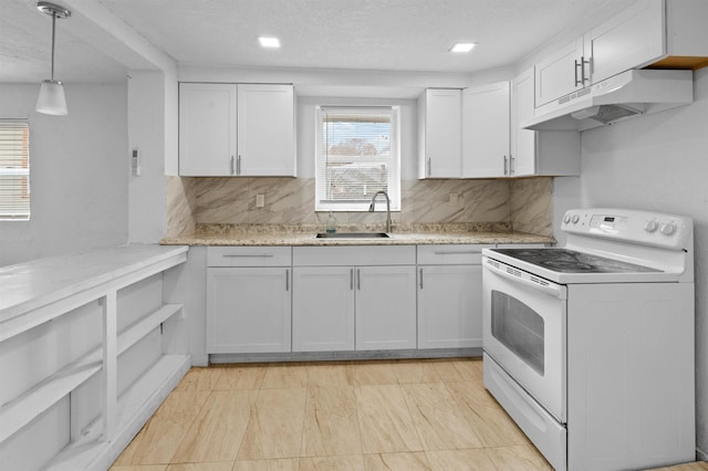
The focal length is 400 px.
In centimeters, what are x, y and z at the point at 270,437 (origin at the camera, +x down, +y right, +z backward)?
(103, -42, -203)

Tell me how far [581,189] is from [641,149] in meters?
0.57

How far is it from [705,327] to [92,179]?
14.4 feet

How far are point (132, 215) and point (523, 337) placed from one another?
2.72 metres

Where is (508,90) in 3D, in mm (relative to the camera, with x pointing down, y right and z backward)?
(-1116, 1184, -3062)

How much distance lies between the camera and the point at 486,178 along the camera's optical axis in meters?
3.43

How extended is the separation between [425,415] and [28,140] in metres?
4.04

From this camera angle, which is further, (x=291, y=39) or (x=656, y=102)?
(x=291, y=39)

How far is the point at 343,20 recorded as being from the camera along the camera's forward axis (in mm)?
2363

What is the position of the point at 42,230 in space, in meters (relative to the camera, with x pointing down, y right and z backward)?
(-0.04, -2.80, -3.59)

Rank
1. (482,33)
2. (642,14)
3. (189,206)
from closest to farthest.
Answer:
1. (642,14)
2. (482,33)
3. (189,206)

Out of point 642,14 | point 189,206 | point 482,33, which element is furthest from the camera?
point 189,206

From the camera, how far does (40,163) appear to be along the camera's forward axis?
3562mm

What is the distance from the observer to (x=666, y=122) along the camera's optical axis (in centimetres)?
197

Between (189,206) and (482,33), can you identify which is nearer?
(482,33)

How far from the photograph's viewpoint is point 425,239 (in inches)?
117

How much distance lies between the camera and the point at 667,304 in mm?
1714

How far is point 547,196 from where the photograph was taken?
121 inches

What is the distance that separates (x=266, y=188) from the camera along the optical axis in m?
3.56

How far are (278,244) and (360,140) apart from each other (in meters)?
1.43

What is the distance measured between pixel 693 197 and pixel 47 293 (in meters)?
2.69

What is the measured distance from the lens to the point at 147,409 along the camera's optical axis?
2.18 m
